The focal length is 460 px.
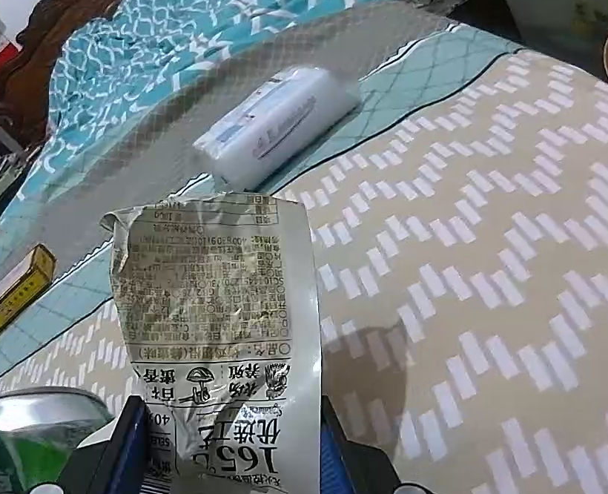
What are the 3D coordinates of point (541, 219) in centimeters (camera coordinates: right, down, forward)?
(8.7, -1.2, 15.0)

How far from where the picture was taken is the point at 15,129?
1999 mm

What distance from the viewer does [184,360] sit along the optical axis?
108mm

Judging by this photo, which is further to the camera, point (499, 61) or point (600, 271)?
point (499, 61)

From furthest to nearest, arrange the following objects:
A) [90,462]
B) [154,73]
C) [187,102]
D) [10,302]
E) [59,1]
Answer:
[59,1] → [154,73] → [187,102] → [10,302] → [90,462]

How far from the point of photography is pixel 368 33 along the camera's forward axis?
0.380 m

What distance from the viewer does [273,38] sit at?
46.2 centimetres

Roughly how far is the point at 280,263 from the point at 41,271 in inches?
12.66

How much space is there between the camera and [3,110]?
1941mm

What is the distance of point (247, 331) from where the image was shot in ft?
0.364

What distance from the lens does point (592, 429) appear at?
0.312 feet

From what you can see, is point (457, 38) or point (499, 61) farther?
point (457, 38)

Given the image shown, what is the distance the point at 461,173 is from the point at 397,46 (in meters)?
0.181

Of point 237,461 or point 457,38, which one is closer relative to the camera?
point 237,461

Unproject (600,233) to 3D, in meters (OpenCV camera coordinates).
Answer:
(0.102, -0.008, 0.133)

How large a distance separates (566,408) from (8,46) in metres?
2.590

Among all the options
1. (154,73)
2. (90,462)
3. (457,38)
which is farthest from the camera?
(154,73)

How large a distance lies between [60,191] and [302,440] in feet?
1.884

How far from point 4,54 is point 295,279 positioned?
253.1cm

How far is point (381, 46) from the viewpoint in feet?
1.110

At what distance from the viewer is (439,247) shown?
166 mm

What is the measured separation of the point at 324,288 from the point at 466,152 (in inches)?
3.56

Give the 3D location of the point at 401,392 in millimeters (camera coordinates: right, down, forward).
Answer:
(31, 43, 133)
